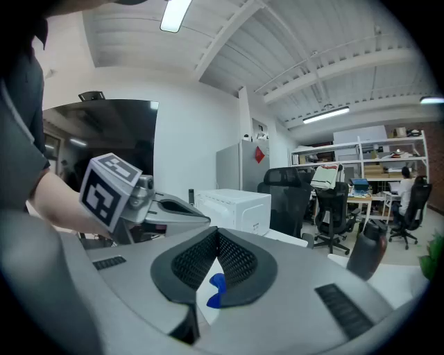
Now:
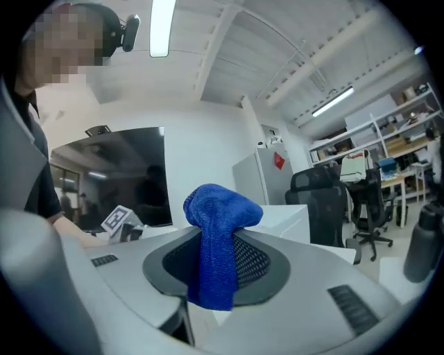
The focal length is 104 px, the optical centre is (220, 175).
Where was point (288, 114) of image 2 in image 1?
[280, 115]
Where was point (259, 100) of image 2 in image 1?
[256, 95]
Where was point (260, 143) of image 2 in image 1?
[246, 135]
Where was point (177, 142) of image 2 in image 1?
[167, 119]
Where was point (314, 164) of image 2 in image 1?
[293, 166]
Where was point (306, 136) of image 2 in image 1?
[292, 139]
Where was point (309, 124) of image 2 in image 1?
[298, 129]
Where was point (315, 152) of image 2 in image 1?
[296, 156]
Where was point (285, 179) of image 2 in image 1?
[261, 172]
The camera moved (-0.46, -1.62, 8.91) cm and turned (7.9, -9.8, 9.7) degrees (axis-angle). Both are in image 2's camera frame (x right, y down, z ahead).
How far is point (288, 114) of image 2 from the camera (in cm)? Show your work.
Same point in image 1: (280, 115)
Lens distortion: too large to triangulate
Estimated depth ≈ 241.1 cm
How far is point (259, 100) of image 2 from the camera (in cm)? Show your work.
Same point in image 1: (256, 95)
Lens distortion: too large to triangulate
Estimated depth ≈ 181.3 cm
